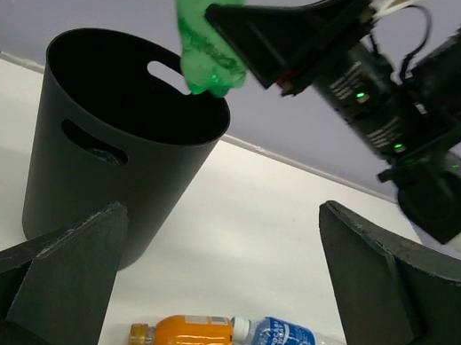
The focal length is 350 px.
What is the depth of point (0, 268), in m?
0.08
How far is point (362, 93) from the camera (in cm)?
28.5
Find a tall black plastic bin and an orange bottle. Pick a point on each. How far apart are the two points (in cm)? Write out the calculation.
Tall black plastic bin: pixel (123, 137), depth ≈ 29.2 cm
Orange bottle: pixel (184, 344), depth ≈ 38.1 cm
Offset across the image ≈ 22.3 cm
Depth offset = 38.1 - 29.2 = 8.9 cm
Distance = √(offset across the image² + depth offset²) = √(22.3² + 8.9²) = 24.0 cm
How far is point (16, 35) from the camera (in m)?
0.67
